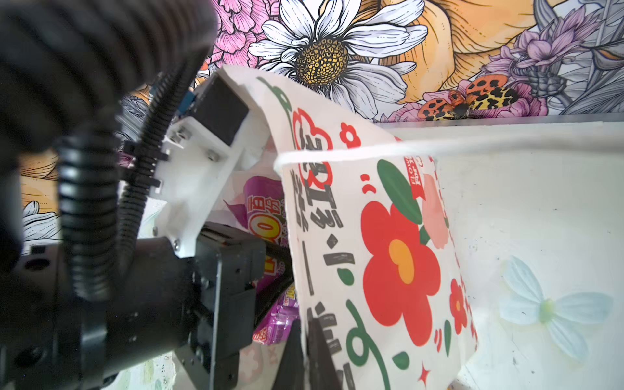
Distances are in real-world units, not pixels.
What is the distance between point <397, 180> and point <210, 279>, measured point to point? 15.7 centimeters
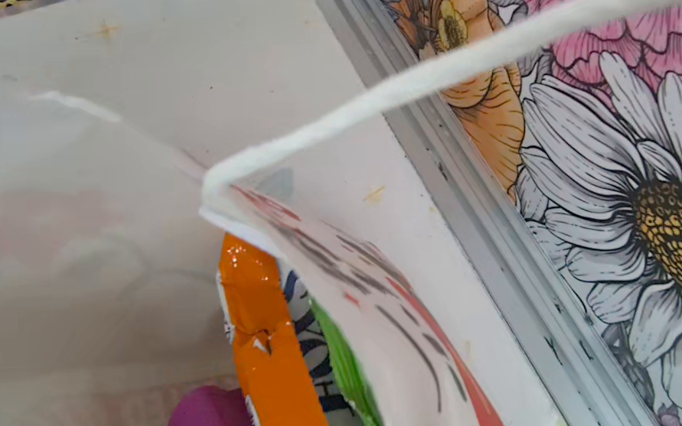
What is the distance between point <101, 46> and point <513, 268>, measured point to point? 44.2 centimeters
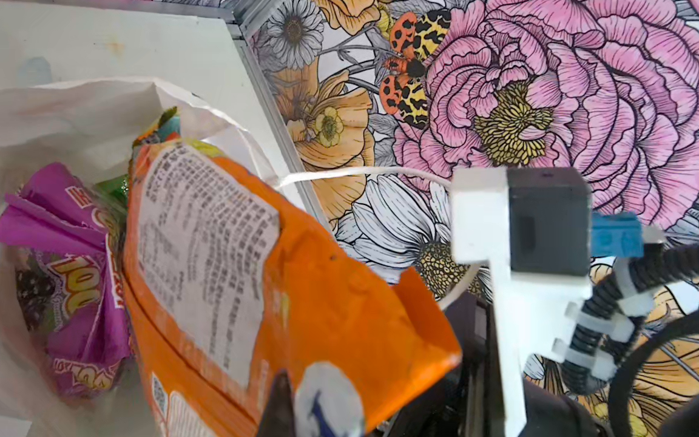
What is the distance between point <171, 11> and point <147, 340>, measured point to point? 58.6 centimeters
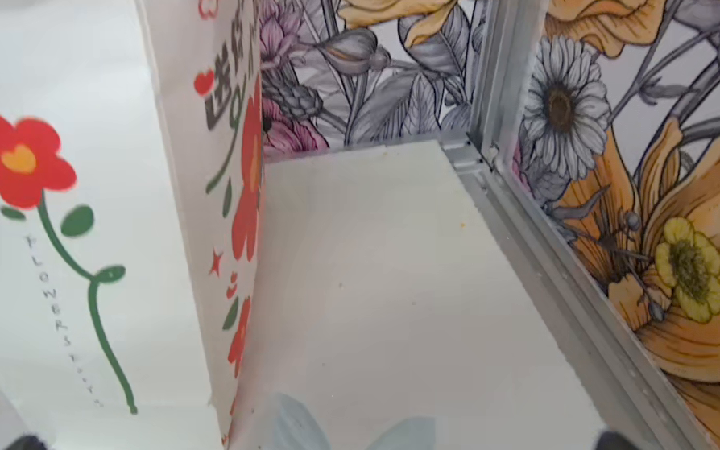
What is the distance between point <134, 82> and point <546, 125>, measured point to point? 43.4 centimeters
